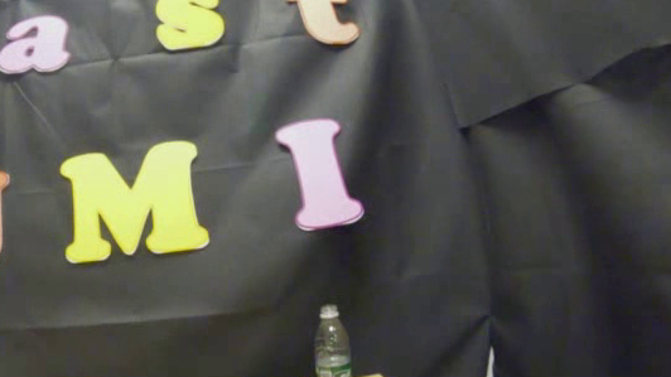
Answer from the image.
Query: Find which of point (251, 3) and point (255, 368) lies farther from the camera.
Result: point (251, 3)
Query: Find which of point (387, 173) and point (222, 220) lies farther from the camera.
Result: point (387, 173)
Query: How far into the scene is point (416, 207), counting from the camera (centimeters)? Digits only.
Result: 105.9
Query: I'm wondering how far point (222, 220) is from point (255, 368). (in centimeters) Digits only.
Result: 41.5
